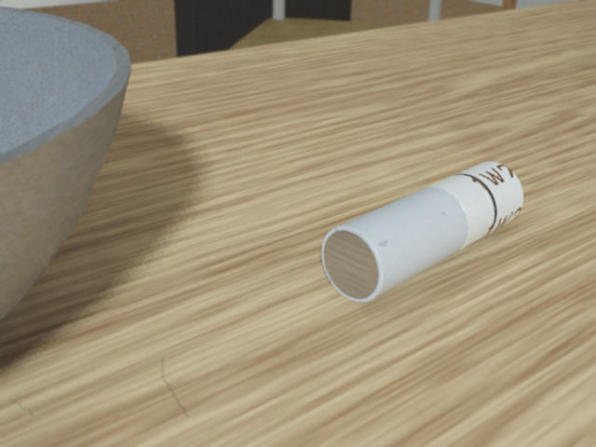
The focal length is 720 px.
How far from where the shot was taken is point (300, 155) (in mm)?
287

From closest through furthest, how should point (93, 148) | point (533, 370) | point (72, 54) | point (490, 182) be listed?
point (93, 148) → point (533, 370) → point (72, 54) → point (490, 182)

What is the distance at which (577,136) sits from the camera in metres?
0.317

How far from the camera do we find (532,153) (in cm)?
29.6

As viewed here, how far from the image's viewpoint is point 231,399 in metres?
0.153

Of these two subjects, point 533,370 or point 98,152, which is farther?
point 533,370

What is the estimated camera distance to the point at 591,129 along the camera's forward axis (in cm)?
32.5

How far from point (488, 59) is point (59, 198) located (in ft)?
1.247

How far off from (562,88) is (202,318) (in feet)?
0.933

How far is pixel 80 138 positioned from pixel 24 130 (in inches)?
3.57

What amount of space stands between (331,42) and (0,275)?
39.8 centimetres

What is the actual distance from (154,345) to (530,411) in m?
0.086

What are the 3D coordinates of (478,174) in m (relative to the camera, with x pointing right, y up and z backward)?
(0.054, 0.015, -0.216)

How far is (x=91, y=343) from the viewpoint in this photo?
17.0 centimetres

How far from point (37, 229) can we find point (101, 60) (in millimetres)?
65

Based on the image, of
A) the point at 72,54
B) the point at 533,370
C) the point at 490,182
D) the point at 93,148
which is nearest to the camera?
the point at 93,148

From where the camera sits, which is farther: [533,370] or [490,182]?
[490,182]

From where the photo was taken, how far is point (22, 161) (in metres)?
0.102

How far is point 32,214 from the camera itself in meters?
0.111

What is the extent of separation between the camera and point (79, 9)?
4.427m

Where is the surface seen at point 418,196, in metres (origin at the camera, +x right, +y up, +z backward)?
(0.034, 0.007, -0.200)

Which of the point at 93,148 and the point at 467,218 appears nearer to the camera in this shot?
the point at 93,148

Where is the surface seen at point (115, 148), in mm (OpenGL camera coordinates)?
(-73, 30, -289)
